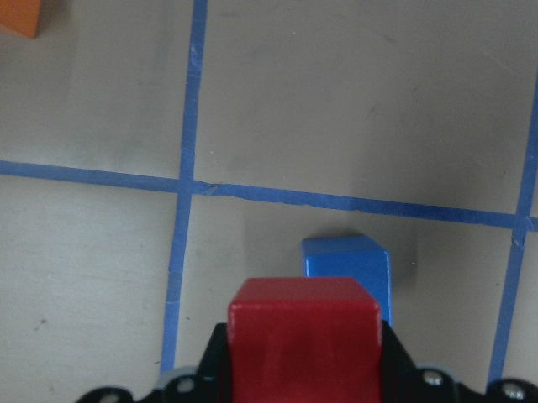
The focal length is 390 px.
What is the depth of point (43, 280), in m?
0.281
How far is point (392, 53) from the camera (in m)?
0.265
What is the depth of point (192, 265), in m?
0.279
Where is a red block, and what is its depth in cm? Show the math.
Location: (305, 335)
Endpoints: (229, 340), (381, 340)
Size in the image = 381 - 229 = 152 px
True size ≈ 5.0 cm
Depth = focal length × true size / size in the image = 390 × 5.0 / 152 = 12.8 cm
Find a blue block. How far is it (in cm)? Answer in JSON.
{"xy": [357, 258], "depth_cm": 22.8}
